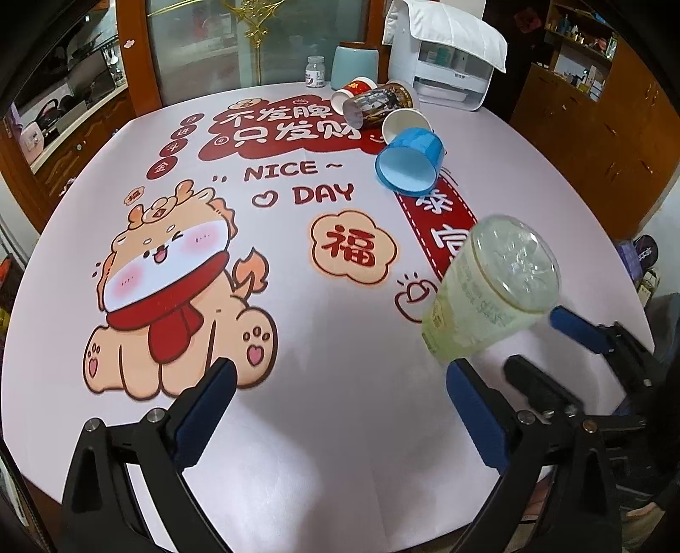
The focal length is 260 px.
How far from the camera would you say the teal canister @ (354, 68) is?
43.5 cm

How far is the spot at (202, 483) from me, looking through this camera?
12.9 cm

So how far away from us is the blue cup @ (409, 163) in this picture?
25.9 cm

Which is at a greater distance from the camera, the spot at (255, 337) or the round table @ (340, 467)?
the spot at (255, 337)

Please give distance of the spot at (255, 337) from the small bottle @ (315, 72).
63.6 cm

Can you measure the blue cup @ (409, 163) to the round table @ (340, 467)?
29.3 cm

